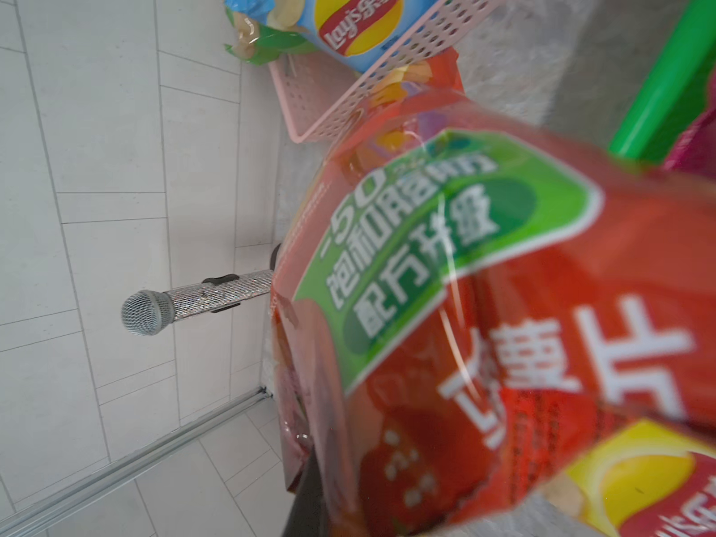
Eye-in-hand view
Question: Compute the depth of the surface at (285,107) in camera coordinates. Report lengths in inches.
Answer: about 16.1 inches

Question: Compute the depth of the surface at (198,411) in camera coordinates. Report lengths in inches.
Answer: about 26.6 inches

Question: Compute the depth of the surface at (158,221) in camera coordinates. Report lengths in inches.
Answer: about 18.6 inches

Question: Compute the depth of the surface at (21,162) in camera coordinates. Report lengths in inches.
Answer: about 13.0 inches

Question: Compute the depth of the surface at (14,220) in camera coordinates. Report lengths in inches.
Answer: about 13.6 inches

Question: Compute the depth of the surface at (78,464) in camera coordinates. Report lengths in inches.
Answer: about 19.9 inches

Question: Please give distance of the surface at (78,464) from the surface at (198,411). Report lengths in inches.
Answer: about 8.6 inches

